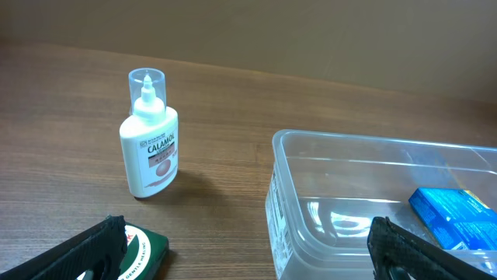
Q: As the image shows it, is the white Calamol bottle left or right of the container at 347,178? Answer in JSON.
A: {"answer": "left"}
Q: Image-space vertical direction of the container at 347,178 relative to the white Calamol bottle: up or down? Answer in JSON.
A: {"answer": "down"}
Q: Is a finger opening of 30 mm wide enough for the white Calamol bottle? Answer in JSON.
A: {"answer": false}
